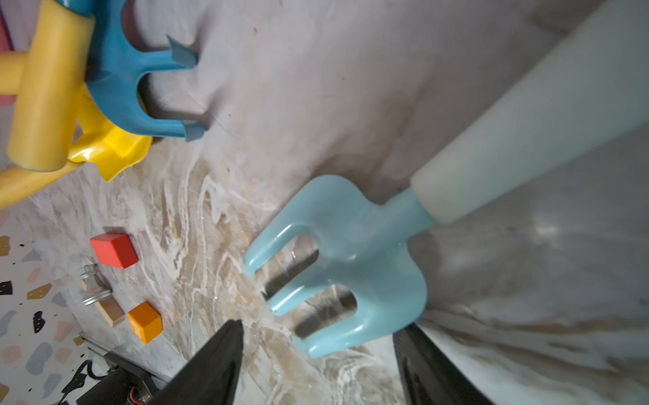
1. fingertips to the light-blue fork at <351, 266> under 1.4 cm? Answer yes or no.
No
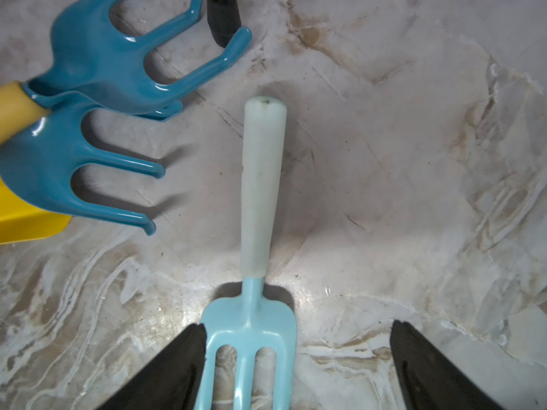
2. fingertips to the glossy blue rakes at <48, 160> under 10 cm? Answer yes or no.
No
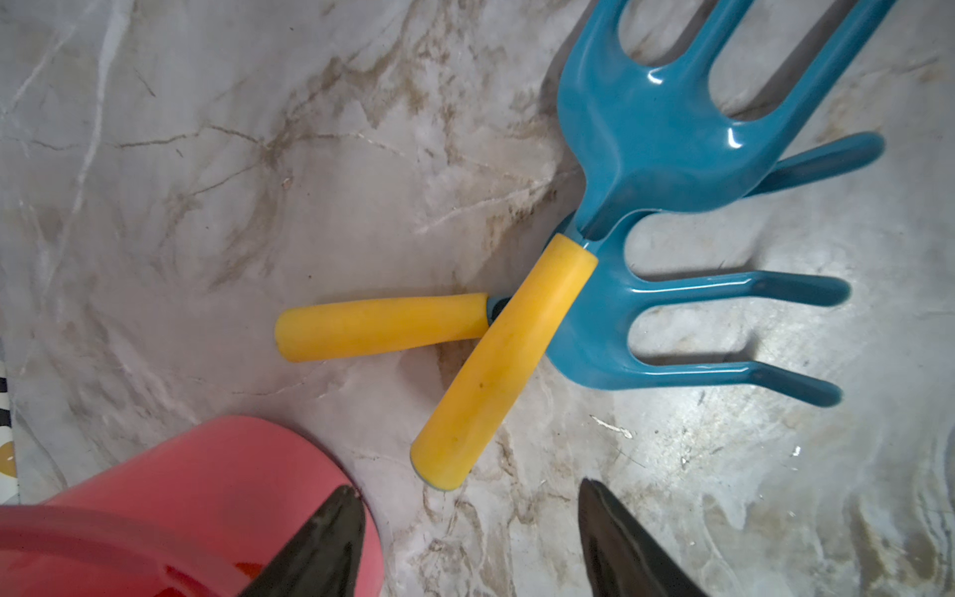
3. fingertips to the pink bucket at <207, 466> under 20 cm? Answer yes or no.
Yes
